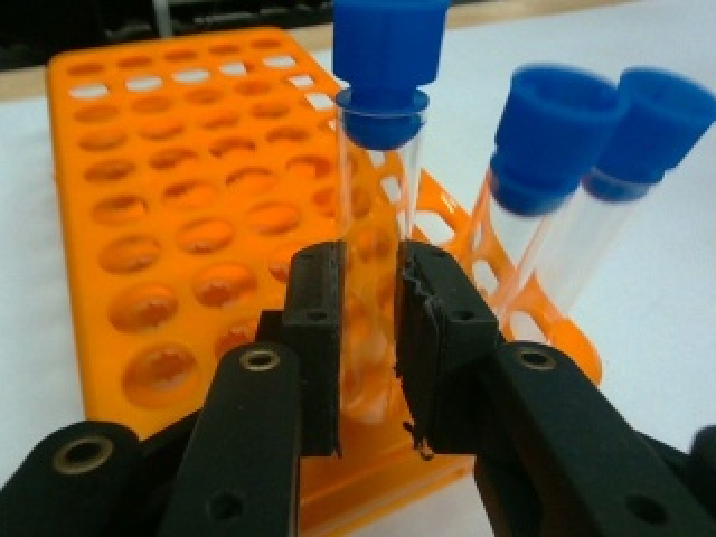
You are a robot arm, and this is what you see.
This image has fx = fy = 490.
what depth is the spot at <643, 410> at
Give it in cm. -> The spot at <643, 410> sits about 17.6 cm away.
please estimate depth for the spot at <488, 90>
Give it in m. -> Somewhere near 0.340 m.
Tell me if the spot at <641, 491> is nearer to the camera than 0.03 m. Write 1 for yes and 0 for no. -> 0
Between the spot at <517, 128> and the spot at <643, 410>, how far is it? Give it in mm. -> Straight line: 145 mm.
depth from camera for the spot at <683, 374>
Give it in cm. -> About 18.8 cm from the camera.
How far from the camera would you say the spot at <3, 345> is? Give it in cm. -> I'd estimate 16.9 cm.
